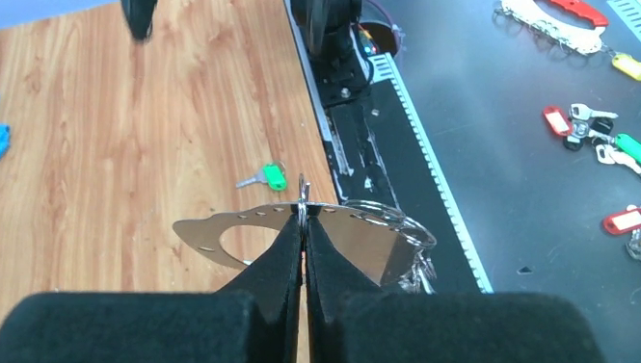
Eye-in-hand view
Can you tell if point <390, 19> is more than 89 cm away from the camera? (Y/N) N
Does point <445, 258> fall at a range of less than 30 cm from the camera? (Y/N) N
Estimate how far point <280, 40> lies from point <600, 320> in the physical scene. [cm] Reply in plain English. Point <280, 40> lies at a distance from point <600, 320> of about 54.4 cm.
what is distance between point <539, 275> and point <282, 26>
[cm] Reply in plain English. The distance from point <539, 275> to point <282, 26> is 50.3 cm.
